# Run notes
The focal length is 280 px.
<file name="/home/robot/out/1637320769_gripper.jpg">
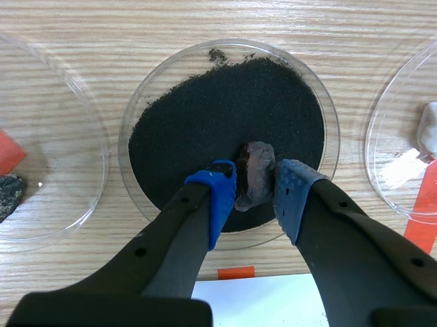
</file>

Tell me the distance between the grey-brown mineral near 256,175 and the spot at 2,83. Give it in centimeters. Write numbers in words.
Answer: eleven centimetres
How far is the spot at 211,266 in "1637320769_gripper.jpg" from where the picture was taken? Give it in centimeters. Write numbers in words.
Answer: fifteen centimetres
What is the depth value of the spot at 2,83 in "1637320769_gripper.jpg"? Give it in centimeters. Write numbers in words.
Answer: eleven centimetres
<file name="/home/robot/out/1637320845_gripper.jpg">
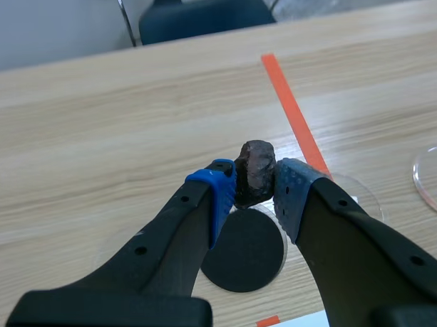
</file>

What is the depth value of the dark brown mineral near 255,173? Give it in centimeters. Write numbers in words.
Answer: thirteen centimetres
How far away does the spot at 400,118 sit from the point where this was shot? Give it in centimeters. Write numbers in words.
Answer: thirty-three centimetres
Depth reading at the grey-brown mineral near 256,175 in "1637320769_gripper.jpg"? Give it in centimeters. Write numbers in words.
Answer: fourteen centimetres
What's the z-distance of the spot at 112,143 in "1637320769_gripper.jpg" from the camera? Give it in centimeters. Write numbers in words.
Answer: twelve centimetres
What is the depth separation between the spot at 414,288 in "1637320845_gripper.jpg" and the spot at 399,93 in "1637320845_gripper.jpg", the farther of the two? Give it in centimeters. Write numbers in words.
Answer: twenty-nine centimetres
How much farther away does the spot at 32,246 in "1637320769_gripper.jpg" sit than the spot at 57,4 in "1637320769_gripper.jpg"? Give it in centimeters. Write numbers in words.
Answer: three centimetres
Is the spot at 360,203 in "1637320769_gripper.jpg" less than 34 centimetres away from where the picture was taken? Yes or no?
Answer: yes
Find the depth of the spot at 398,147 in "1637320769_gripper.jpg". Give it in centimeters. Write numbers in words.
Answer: thirteen centimetres
